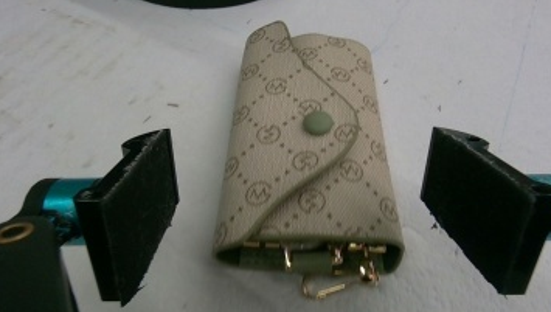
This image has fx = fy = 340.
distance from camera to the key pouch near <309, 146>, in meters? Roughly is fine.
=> 0.11 meters
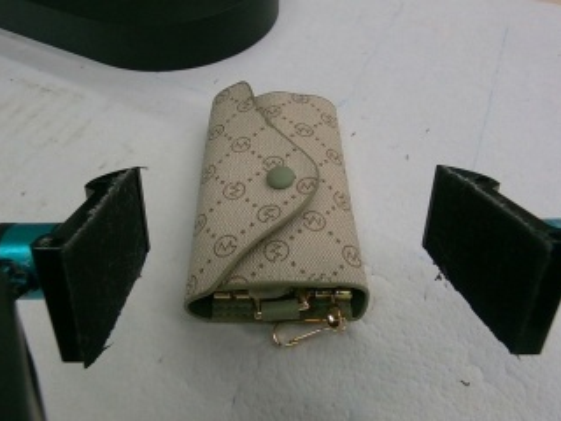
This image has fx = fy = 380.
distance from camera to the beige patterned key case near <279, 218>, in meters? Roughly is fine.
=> 0.13 meters
